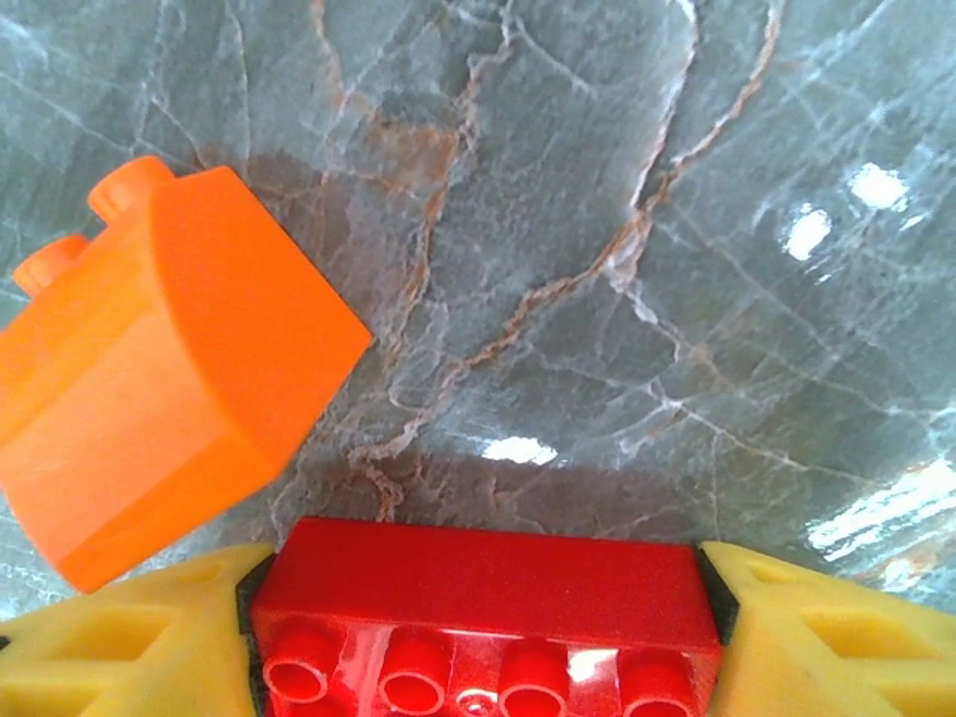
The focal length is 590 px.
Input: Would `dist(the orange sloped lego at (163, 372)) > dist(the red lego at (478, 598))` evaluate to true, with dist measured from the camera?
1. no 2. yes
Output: 1
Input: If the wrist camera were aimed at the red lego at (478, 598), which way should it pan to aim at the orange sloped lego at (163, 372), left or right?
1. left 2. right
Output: 1
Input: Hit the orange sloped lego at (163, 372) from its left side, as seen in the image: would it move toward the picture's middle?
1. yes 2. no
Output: 1
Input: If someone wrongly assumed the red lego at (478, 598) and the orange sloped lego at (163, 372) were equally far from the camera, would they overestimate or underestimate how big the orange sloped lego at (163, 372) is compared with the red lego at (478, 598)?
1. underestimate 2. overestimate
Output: 2
